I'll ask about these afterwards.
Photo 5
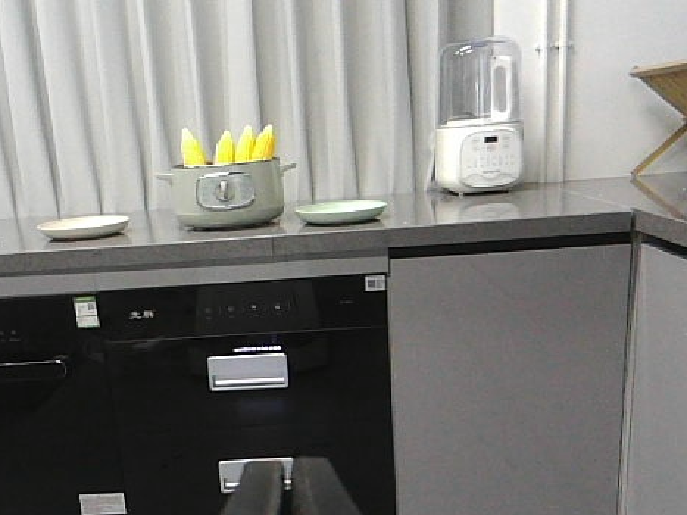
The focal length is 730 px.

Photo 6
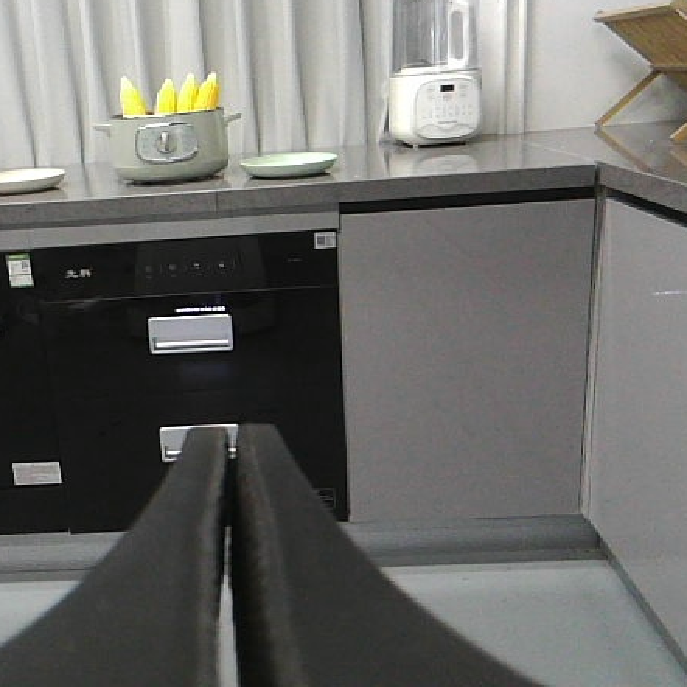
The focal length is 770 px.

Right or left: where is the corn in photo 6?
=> left
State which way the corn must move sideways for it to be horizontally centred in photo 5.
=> right
